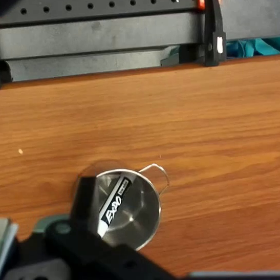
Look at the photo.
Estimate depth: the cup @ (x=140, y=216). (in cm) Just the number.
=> 45.5
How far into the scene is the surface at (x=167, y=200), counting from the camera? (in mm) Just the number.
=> 473
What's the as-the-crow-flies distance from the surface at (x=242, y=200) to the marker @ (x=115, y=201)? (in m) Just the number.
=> 0.185
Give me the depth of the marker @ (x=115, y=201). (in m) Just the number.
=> 0.403
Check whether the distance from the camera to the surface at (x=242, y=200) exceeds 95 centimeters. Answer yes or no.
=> no
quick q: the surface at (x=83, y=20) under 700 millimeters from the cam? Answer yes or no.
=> yes
